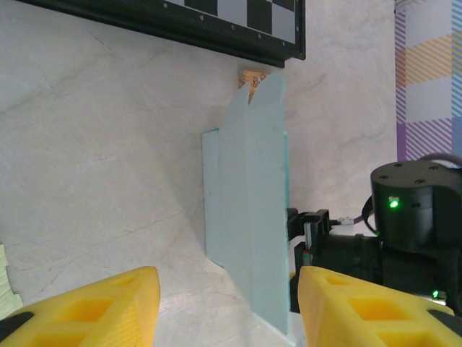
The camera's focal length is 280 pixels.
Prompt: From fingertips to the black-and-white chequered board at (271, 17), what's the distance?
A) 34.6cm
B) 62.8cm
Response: A

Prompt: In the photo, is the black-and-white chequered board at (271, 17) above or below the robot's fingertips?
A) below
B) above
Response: B

